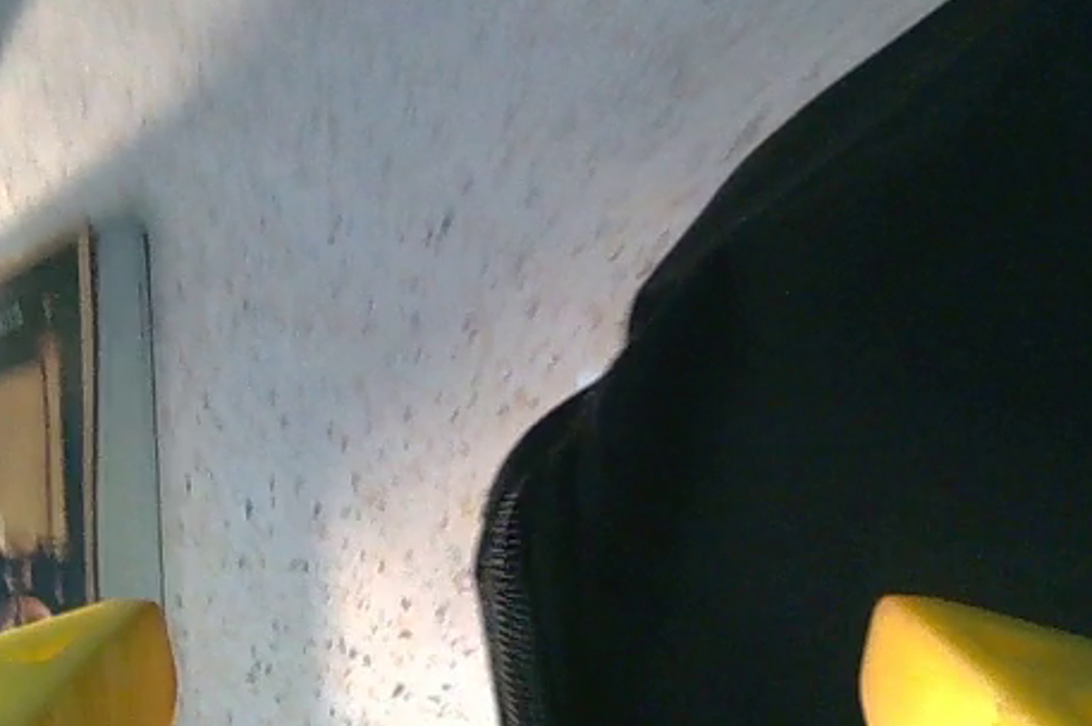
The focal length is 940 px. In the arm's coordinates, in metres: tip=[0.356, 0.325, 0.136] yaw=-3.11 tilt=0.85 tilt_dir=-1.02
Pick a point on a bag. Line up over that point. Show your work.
Bag: at (930, 314)
Spot straight below the gripper: (727, 604)
Error right in the picture ≈ 0.034 m
Error up in the picture ≈ 0.046 m
Picture right, in the arm's axes = (cos(yaw), sin(yaw)) = (cos(-3.11), sin(-3.11)) = (-1.000, -0.032)
Picture up, in the arm's axes = (-sin(yaw), cos(yaw)) = (0.032, -1.000)
Move = error right * picture right + error up * picture up = 0.034 * (-1.000, -0.032) + 0.046 * (0.032, -1.000) = (-0.033, -0.047) m
Target = tip + move = (0.356, 0.325) + (-0.033, -0.047) = (0.323, 0.278) m
Distance to move = sqrt((-0.033)^2 + (-0.047)^2) = 0.057 m
Lined up to begin with (within 0.02 m)? 0.057 >= 0.02, so no
